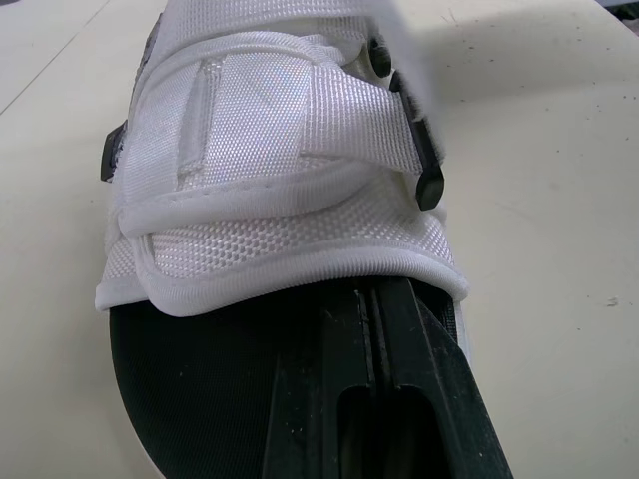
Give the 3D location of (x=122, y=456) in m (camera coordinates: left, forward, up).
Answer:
(0.054, 0.103, -0.058)

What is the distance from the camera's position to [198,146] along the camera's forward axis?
8.1cm

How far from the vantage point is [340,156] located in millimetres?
77

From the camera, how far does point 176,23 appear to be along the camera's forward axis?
0.319 ft

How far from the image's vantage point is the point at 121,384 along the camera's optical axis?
8.8cm

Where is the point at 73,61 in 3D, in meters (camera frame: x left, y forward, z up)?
(0.190, 0.295, 0.135)

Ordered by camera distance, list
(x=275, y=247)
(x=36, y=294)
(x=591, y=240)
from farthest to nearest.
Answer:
(x=36, y=294)
(x=591, y=240)
(x=275, y=247)

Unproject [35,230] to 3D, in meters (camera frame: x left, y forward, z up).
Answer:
(0.128, 0.173, 0.004)

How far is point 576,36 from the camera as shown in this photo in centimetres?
19.6

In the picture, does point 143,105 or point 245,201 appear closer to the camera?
point 245,201

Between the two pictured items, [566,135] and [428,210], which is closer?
[428,210]

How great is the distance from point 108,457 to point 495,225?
136 millimetres

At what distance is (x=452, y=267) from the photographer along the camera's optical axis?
0.09 m

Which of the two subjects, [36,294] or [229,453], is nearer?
[229,453]

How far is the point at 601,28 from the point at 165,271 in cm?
23.8

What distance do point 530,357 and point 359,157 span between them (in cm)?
7.4

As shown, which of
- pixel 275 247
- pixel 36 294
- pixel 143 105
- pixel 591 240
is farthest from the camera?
pixel 36 294

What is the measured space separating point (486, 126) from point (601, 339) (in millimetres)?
96

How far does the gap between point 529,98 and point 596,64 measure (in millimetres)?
40

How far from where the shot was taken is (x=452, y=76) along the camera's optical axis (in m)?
0.19

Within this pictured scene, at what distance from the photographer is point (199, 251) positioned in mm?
76

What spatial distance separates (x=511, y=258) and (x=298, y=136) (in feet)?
0.28

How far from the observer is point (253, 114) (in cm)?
8.3
